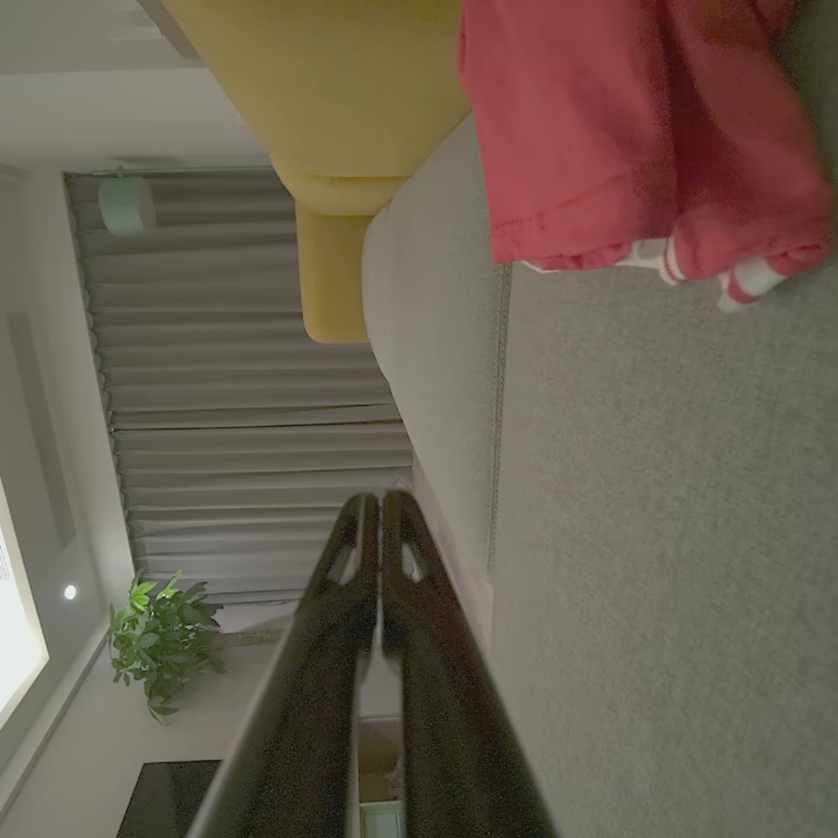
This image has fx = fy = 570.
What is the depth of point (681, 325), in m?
0.179
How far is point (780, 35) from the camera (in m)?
0.131
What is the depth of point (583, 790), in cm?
26.6
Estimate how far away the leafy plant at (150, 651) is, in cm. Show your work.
Physical size ≈ 72.2 cm
Opposite edges: (115, 681), (208, 603)
Apparent size = √((208 - 115)² + (681 - 603)²) = 121 px
Distance from the camera = focal length × physical size / apparent size = 570 × 72.2 / 121 = 340.1 cm
